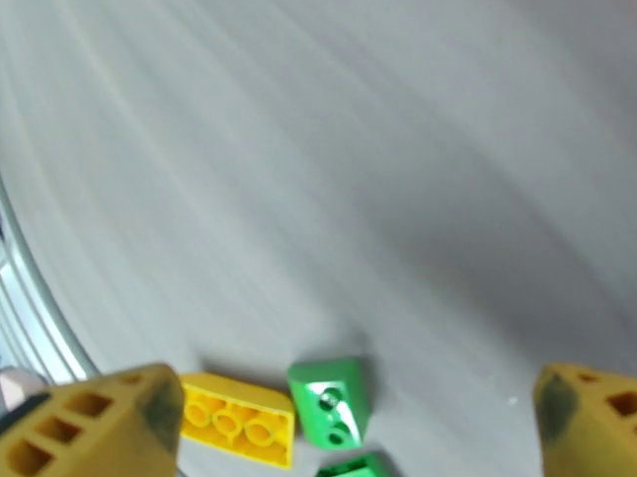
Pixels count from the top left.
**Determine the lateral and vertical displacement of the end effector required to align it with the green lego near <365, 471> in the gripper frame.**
0.1 centimeters left, 9.4 centimeters down

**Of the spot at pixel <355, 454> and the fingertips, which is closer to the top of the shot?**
The fingertips

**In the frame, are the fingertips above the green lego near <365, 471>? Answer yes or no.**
Yes

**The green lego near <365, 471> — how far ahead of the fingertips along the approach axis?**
Approx. 1.9 centimeters

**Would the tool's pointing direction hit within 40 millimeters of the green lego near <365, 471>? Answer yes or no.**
No

